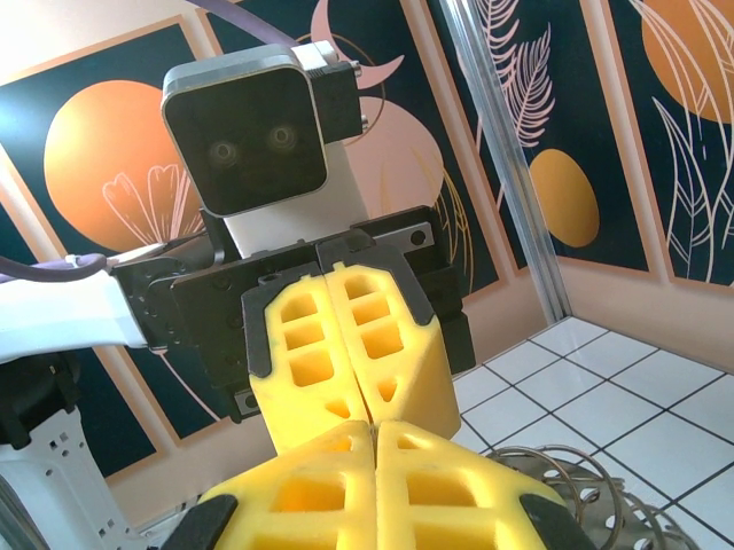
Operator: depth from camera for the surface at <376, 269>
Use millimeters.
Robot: 136 mm
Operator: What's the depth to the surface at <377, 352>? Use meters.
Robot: 0.118 m
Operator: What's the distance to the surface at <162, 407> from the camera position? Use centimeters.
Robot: 76.9 cm
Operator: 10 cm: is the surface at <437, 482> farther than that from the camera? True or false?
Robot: false
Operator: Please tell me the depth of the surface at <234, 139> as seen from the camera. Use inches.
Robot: 5.2 in
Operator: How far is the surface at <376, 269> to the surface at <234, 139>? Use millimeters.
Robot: 57 mm
